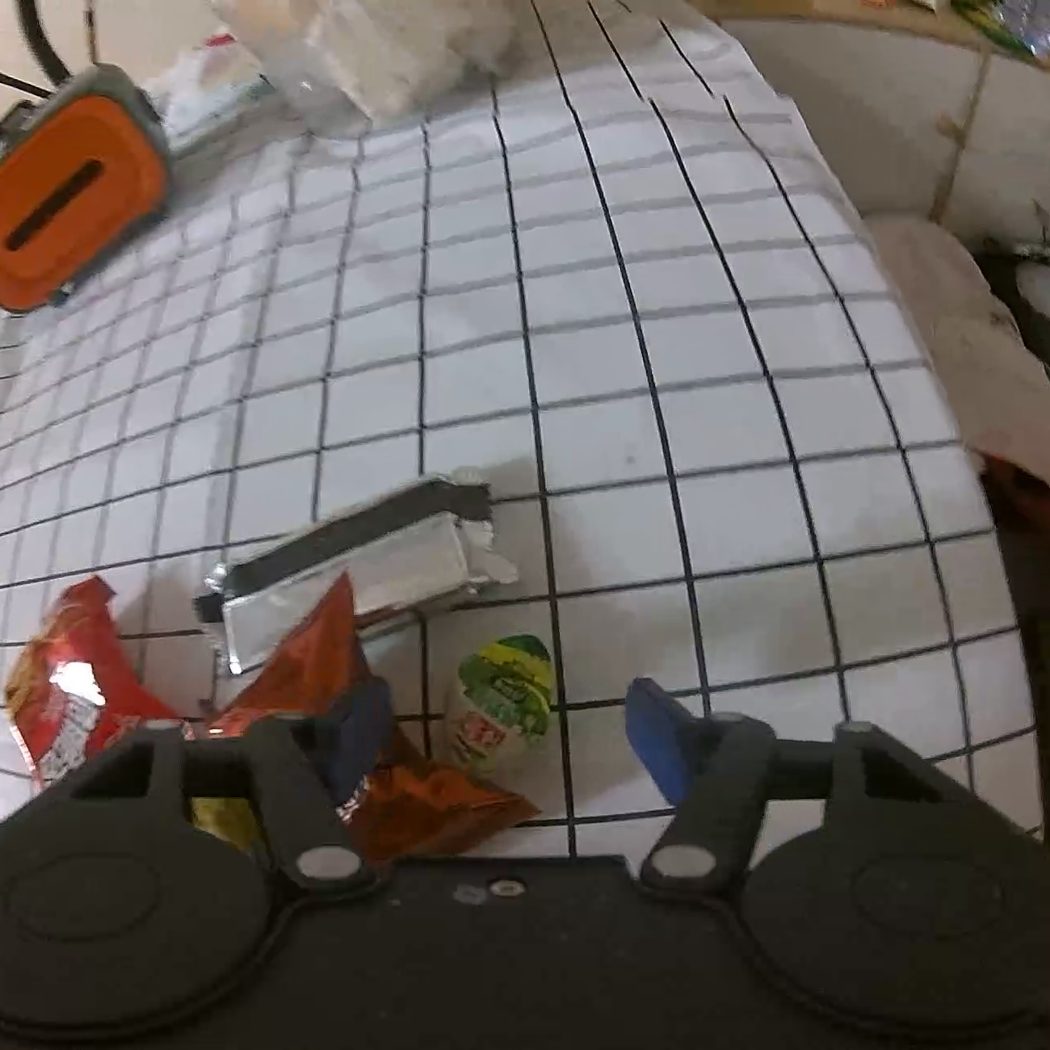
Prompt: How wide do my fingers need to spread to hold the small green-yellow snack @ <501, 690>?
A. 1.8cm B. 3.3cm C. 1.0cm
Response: B.

